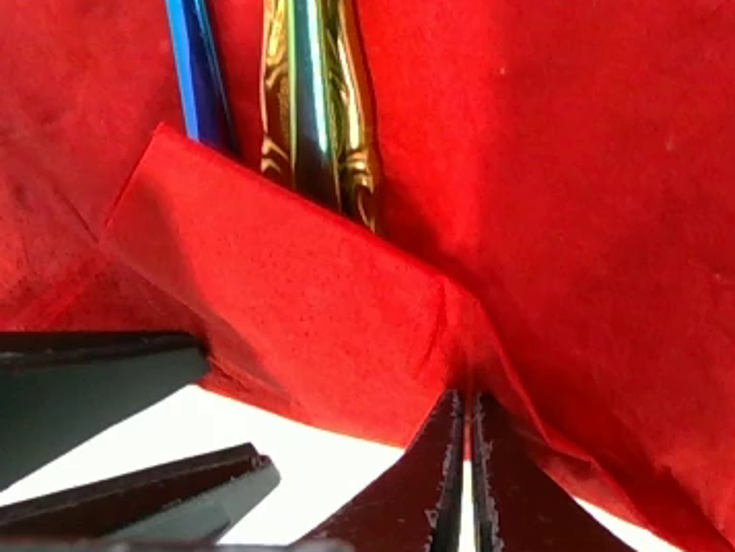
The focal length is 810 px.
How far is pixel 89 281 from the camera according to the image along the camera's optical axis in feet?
0.583

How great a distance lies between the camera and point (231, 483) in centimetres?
14.9

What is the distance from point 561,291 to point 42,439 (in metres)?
0.102

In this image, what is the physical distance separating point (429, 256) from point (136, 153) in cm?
5.9

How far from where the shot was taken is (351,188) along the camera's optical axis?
13.2cm

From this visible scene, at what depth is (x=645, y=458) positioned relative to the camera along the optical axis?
0.426 ft

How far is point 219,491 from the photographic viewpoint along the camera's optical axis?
5.82 inches

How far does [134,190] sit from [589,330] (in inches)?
3.04

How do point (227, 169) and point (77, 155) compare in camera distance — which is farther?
point (77, 155)

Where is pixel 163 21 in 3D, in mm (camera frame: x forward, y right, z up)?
(139, -33, 41)

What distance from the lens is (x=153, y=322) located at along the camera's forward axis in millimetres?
175

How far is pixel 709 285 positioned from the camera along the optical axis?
0.113 metres

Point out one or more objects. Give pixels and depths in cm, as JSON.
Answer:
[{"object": "handles", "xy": [303, 7], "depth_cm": 11.9}]

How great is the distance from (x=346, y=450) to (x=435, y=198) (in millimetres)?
67

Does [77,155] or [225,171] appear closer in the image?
[225,171]

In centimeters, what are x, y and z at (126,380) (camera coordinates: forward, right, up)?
(16.3, -4.6, -2.0)

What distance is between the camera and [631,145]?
0.365 feet

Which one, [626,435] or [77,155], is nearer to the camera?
[626,435]
